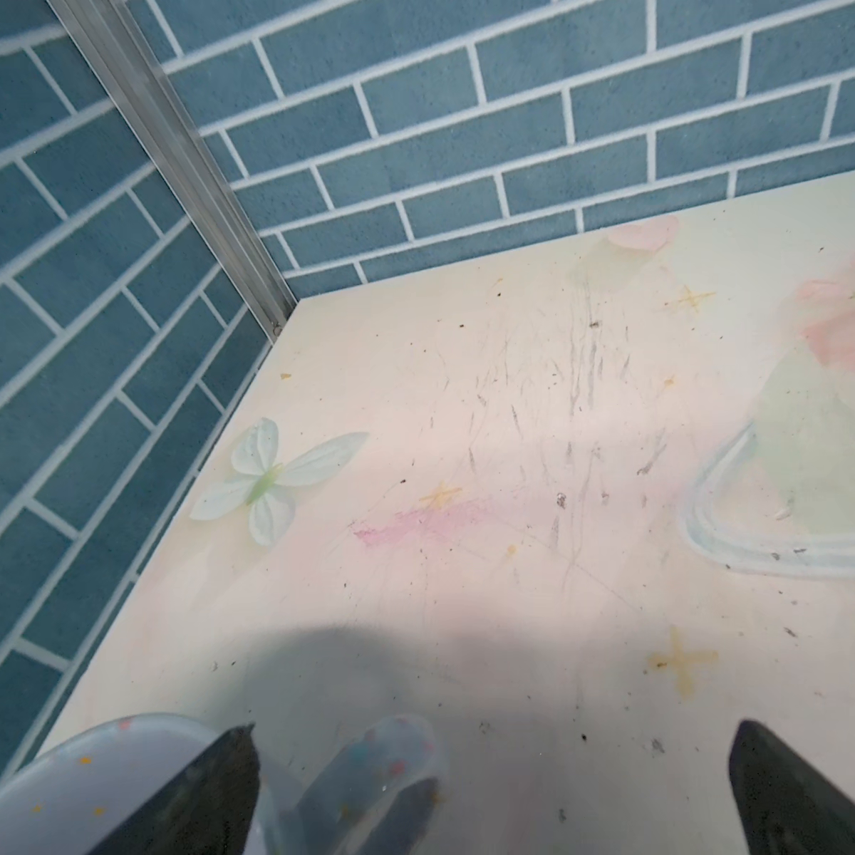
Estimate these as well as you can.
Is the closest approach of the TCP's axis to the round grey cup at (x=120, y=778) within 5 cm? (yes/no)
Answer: no
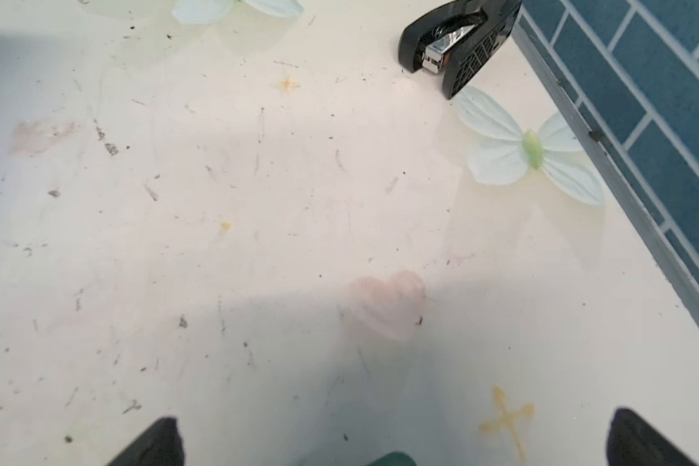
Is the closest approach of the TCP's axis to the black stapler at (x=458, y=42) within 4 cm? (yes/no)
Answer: no
